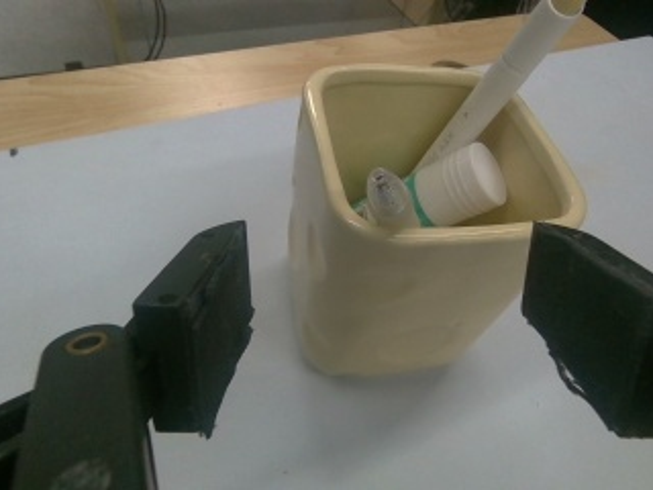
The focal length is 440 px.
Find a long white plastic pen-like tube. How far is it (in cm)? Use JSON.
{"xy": [494, 84], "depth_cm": 15.3}
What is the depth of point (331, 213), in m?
0.123
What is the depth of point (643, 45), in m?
0.457
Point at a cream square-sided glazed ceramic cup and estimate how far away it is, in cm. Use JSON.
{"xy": [400, 292], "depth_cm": 13.7}
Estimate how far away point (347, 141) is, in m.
0.181
